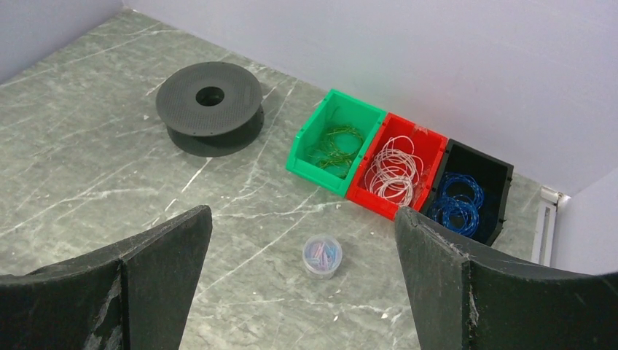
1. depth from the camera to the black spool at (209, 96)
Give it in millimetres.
Around 632 millimetres.
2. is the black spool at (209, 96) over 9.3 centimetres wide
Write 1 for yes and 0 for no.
1
